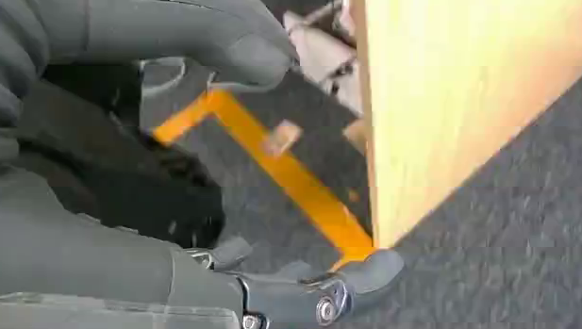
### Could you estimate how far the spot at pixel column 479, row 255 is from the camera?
About 511 millimeters.

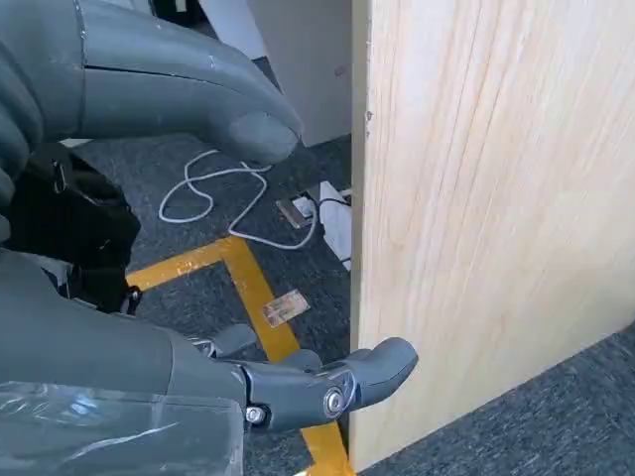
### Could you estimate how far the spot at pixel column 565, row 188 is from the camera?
About 350 millimeters.

